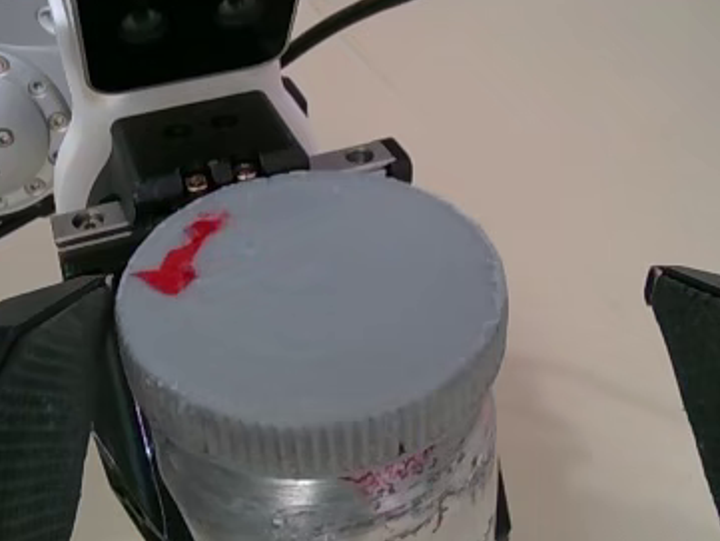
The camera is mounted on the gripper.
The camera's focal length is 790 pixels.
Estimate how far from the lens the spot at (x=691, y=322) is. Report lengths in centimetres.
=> About 9.6 centimetres.
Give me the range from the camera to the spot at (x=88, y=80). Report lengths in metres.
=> About 0.149 metres.
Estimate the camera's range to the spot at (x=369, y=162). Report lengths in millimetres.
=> About 175 millimetres.
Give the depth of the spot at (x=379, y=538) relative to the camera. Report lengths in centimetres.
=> About 9.4 centimetres.
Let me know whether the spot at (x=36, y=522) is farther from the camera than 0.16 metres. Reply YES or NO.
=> NO.
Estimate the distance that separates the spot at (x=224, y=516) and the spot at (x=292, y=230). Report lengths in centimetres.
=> About 3.7 centimetres.
